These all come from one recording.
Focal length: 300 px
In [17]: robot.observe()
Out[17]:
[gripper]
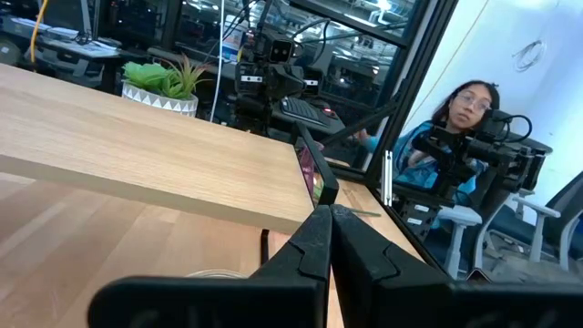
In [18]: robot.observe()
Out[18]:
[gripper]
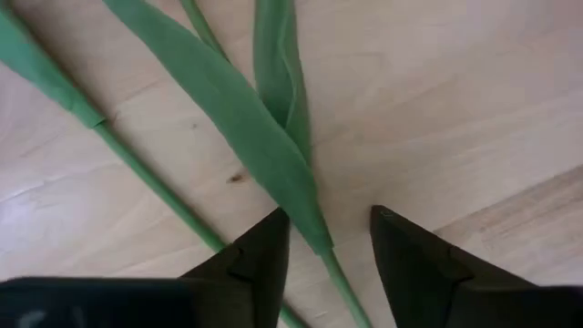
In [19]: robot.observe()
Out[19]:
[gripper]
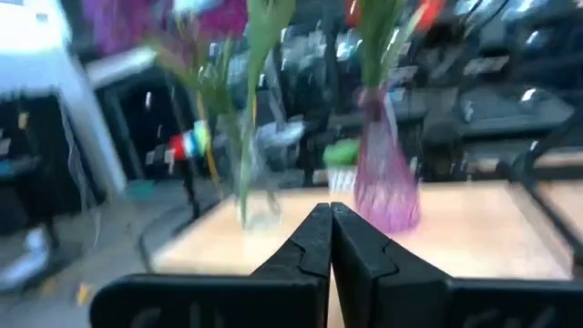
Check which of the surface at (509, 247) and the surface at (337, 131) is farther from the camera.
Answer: the surface at (337, 131)
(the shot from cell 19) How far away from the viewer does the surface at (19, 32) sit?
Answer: approximately 318.8 cm
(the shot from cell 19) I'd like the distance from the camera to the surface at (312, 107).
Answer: approximately 349.3 cm
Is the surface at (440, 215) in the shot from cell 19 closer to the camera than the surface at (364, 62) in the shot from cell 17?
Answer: yes
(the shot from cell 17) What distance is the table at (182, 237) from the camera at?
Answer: approximately 38.0 cm
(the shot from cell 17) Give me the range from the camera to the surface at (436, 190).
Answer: approximately 89.1 cm
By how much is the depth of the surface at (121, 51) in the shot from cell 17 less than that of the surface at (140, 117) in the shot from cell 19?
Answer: 204.0 cm
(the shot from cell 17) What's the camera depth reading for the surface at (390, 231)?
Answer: approximately 60.7 cm
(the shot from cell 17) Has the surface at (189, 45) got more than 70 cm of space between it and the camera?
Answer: yes
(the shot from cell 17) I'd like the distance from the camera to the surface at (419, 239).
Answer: approximately 60.2 cm
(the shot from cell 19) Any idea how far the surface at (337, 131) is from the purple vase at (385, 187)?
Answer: approximately 90.9 cm
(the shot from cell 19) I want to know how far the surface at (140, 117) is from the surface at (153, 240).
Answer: approximately 207.9 cm
